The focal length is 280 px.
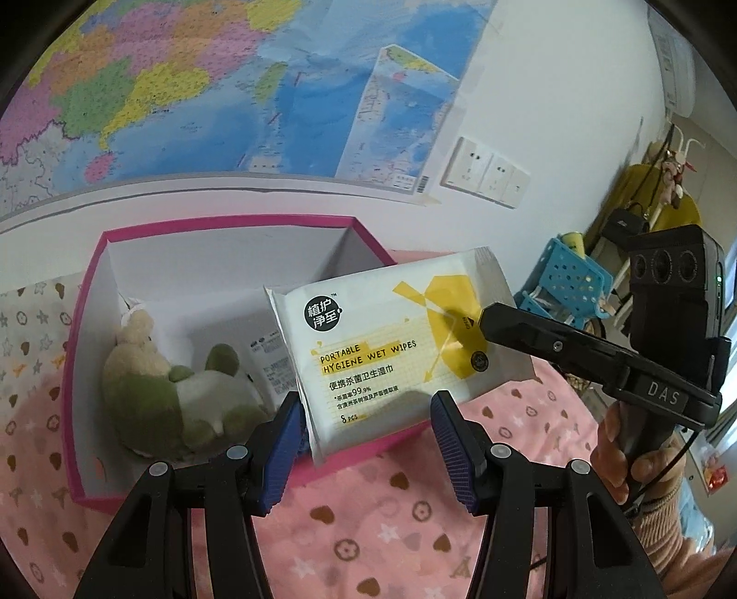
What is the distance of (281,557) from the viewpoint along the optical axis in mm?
154

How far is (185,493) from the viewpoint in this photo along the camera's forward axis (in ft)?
0.194

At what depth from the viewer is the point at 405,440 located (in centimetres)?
26.7

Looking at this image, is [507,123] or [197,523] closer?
[197,523]

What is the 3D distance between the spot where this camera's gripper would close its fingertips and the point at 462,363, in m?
0.048

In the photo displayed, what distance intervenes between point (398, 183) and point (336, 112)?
0.473ft

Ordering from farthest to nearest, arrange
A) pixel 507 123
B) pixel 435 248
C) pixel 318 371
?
pixel 435 248
pixel 507 123
pixel 318 371

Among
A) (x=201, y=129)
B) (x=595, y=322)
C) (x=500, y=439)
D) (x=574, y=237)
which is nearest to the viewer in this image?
(x=201, y=129)

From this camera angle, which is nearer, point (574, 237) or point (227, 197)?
point (227, 197)

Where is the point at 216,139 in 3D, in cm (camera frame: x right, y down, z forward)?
(-15.0, -18.1, 20.4)

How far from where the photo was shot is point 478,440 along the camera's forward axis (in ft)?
0.272

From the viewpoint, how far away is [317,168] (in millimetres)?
287

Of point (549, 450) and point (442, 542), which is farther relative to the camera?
point (549, 450)

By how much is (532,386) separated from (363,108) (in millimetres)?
457

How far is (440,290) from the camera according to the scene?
0.135 m

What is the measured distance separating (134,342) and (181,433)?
93 mm

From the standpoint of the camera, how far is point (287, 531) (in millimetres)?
173

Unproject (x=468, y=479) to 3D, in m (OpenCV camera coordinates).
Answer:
(0.029, 0.046, 0.072)

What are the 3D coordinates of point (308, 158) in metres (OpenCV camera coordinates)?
(-0.068, -0.184, 0.272)

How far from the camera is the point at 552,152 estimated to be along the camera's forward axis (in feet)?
1.459

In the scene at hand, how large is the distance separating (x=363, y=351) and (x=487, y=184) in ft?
1.496

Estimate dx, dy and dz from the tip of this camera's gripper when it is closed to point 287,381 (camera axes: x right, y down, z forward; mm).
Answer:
(-72, 15, 107)

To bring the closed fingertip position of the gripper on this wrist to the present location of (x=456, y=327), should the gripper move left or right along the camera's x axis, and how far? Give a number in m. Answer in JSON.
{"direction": "right", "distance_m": 0.042}

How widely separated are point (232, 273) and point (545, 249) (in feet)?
2.894

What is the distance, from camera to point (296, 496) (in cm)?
19.8

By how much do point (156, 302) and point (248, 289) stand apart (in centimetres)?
11.9

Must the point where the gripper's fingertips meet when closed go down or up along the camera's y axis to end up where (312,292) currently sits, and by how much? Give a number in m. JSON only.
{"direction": "up", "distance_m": 0.048}
